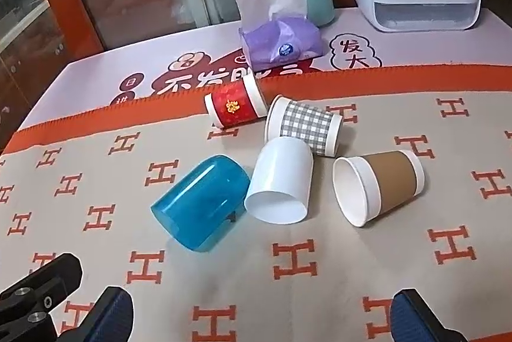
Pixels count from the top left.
What is the depth value of the white storage box? (in cm)
=> 57.7 centimeters
Estimate how far from the lens the blue cup at (204, 203) is. (in cm)
=> 40.2 centimeters
Measure the width of the brown paper cup at (371, 184) from the image. (in cm)
=> 6.3 centimeters
